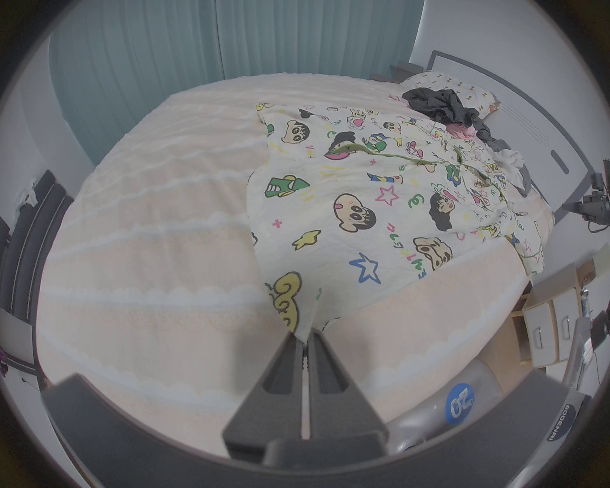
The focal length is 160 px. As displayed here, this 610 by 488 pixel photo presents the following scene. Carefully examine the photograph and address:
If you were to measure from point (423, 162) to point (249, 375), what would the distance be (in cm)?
35.5

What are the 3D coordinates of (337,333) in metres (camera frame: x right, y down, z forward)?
(0.024, 0.064, 0.109)

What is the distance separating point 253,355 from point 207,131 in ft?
1.244

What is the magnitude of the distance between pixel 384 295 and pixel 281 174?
0.158 metres

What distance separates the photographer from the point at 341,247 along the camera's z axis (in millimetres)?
111

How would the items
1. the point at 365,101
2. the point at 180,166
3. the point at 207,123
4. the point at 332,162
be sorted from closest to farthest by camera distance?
the point at 332,162
the point at 180,166
the point at 207,123
the point at 365,101

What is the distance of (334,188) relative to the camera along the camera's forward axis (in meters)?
0.151

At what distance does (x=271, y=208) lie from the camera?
14.3 cm

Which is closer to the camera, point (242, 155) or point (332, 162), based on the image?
point (332, 162)

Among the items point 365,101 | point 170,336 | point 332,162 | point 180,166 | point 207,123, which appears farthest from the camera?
point 365,101

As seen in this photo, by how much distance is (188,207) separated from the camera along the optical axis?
0.532 feet

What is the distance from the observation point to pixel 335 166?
0.580 ft

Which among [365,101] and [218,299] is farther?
[365,101]

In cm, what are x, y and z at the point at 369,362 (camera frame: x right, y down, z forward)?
(4.8, 8.6, 9.9)

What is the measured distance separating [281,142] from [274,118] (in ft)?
0.231

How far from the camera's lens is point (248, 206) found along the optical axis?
158mm

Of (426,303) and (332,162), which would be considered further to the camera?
(332,162)

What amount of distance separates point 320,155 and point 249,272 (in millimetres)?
167

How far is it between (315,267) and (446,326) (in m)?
0.138

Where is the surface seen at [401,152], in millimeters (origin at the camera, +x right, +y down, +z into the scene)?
(154, -145, 218)

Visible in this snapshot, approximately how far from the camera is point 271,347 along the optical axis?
0.335 ft

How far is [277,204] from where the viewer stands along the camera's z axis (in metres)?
0.145

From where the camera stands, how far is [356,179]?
16.8cm
